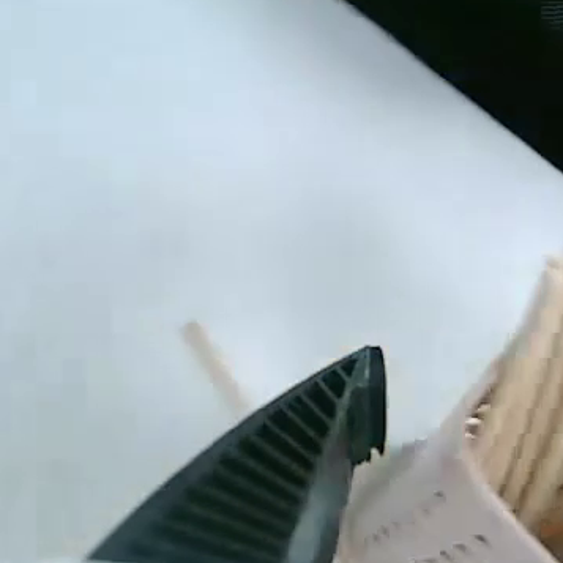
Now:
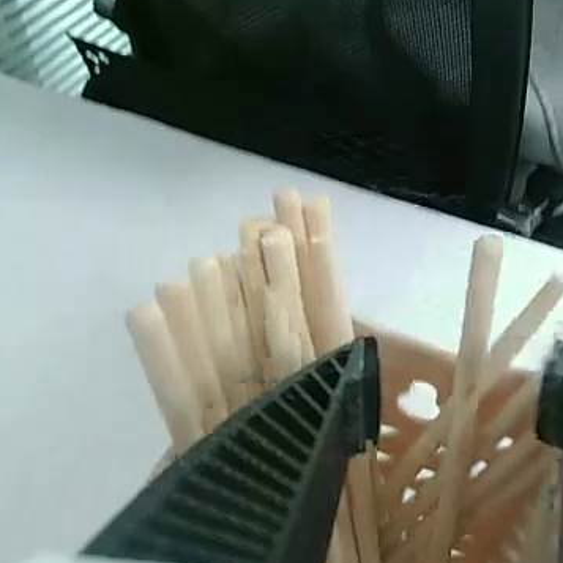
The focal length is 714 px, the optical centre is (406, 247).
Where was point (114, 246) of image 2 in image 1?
[308, 131]
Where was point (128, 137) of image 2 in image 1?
[344, 33]
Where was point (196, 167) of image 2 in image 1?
[394, 83]
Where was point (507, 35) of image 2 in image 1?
out of view
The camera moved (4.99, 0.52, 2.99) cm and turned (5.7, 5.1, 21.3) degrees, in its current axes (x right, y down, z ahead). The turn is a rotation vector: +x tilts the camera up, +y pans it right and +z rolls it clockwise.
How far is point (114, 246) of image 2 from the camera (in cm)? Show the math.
Same point in image 1: (308, 131)
Lens distortion: small
Without the rotation = (308, 131) rotated by (-5.7, -5.1, -21.3) degrees = (222, 255)
Shift in x = 222 − 114 = 108 px
Pixels from centre = 222 − 406 = -184 px
Depth = (focal length × move right − pixels from centre × move ahead) / shift = (714 × 4.99 − (-184) × 2.99) / 108 = (3562.86 − (-550.16)) / 108 = 4113.02 / 108 = 38.1 cm
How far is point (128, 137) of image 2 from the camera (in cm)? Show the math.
Same point in image 1: (344, 33)
Lens distortion: small
Without the rotation = (344, 33) rotated by (-5.7, -5.1, -21.3) degrees = (222, 152)
Shift in x = 222 − 128 = 94 px
Pixels from centre = 222 − 406 = -184 px
Depth = (focal length × move right − pixels from centre × move ahead) / shift = (714 × 4.99 − (-184) × 2.99) / 94 = (3562.86 − (-550.16)) / 94 = 4113.02 / 94 = 43.8 cm
